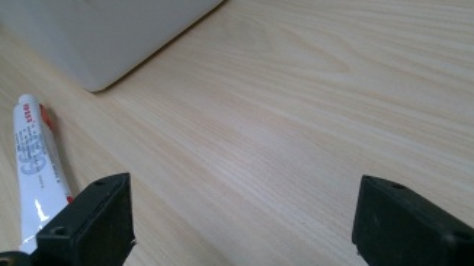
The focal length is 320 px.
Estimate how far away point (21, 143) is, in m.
0.201
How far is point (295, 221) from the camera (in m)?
0.142
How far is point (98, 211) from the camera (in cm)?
7.5
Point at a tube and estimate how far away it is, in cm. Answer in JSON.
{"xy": [45, 196], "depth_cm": 17.5}
